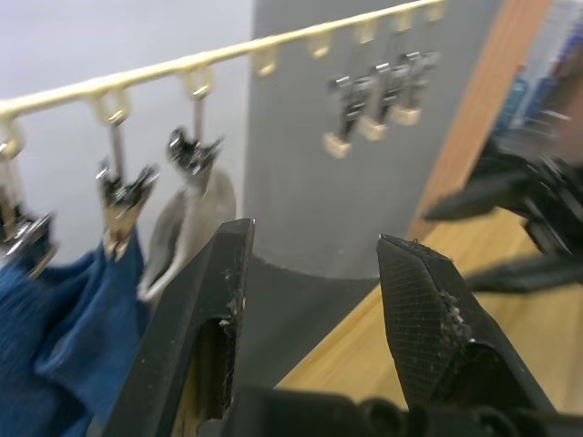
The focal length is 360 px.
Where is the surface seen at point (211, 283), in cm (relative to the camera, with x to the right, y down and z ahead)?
(-1.5, 1.3, 6.8)

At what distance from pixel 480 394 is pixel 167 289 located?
0.062 meters

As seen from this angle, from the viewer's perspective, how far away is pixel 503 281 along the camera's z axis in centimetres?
18.2

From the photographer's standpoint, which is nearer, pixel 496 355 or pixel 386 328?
pixel 496 355

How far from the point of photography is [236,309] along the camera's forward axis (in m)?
0.064

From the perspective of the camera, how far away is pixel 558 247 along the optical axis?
7.26 inches

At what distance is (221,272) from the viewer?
0.232ft

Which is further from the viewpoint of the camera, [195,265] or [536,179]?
[536,179]

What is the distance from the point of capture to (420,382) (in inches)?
2.80

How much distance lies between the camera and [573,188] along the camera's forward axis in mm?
180

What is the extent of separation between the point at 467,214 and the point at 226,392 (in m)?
0.187

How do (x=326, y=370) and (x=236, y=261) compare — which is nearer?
(x=236, y=261)

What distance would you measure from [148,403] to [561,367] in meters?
0.394

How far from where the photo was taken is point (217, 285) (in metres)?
0.068

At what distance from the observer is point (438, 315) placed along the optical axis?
68 mm

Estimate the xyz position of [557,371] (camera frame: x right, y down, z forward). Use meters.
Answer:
(0.239, 0.140, 0.316)

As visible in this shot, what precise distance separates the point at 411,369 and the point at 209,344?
0.142 ft

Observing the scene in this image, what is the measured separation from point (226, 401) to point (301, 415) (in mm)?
30

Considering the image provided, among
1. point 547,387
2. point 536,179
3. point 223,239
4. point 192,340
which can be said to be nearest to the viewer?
point 192,340

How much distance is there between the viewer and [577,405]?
291mm

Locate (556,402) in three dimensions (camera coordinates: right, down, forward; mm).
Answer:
(222, 156, 294)

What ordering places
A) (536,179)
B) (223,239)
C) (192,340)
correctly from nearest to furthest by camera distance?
(192,340), (223,239), (536,179)
